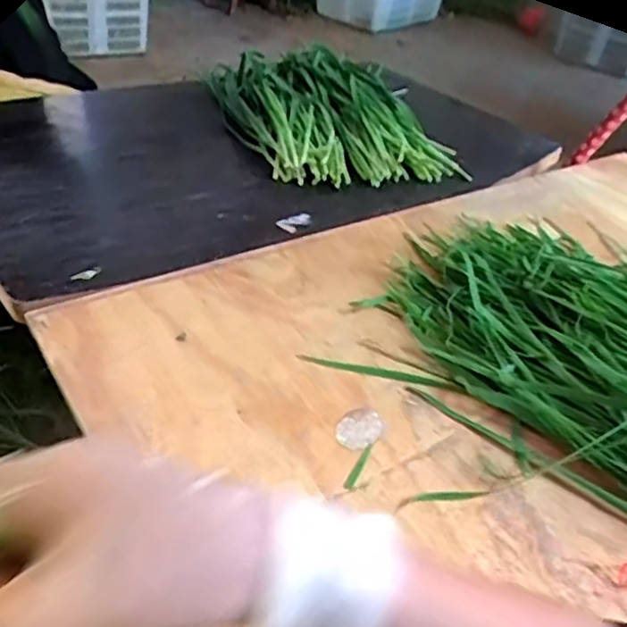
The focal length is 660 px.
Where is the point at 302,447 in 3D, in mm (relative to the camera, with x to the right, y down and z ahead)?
(-9, 103, 506)

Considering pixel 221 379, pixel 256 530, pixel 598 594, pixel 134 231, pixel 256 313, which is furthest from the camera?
pixel 134 231

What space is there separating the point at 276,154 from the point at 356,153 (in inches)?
4.48

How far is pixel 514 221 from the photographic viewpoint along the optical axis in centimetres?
80.0

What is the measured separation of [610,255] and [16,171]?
0.767m

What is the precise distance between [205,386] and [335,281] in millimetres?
194

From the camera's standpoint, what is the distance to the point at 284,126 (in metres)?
0.888

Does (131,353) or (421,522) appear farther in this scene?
(131,353)

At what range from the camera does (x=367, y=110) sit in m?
0.967

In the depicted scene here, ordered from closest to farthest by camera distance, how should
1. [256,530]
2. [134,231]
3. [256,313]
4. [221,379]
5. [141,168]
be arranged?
[256,530] < [221,379] < [256,313] < [134,231] < [141,168]

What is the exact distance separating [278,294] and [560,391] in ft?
0.907

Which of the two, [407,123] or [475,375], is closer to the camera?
[475,375]

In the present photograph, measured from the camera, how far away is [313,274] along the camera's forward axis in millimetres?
683

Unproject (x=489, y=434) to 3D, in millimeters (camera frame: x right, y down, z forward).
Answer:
(144, 99, 539)

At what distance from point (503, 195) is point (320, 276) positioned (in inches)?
13.40

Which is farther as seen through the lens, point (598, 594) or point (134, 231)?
point (134, 231)

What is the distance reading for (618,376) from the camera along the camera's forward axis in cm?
52.7

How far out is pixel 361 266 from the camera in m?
0.702

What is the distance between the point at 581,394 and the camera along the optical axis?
52.5 cm

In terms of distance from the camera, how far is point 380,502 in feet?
1.562

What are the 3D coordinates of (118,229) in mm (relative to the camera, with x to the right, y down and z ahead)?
(-224, -96, 755)

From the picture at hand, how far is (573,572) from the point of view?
45.1 centimetres

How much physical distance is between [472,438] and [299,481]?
0.485ft
